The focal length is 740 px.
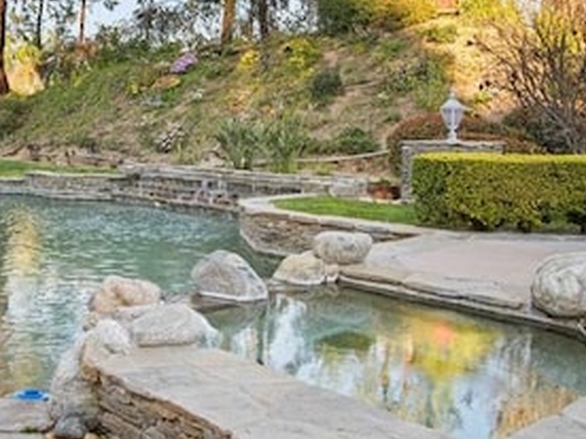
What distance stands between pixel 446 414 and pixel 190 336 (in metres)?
1.33

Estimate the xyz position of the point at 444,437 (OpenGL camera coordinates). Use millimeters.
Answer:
(511, -755, -2835)

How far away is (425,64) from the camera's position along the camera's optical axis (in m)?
15.0

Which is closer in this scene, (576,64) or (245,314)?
(245,314)

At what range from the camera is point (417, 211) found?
26.7 feet

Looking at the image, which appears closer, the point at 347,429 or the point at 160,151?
the point at 347,429

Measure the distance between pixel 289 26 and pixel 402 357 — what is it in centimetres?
1590

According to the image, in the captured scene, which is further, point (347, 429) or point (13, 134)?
point (13, 134)

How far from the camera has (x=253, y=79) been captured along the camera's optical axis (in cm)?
1707

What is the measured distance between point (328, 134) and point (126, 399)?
1180cm

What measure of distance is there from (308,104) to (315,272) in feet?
31.0

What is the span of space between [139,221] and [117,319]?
610 centimetres

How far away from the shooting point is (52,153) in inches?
683

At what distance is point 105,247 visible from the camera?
316 inches

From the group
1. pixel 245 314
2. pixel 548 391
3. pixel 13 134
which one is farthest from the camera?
pixel 13 134

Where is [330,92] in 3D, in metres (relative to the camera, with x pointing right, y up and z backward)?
(0.74, 2.65, -15.51)

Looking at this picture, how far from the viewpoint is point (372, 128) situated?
46.7 ft

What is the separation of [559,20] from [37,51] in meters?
17.0

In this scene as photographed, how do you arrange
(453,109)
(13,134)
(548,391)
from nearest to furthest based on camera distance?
(548,391) < (453,109) < (13,134)

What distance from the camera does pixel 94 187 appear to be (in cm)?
1288

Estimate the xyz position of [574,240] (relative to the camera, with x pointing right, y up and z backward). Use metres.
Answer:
(2.52, -0.16, -7.39)

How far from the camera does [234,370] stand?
3.31 m

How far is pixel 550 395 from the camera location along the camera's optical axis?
4.30 meters
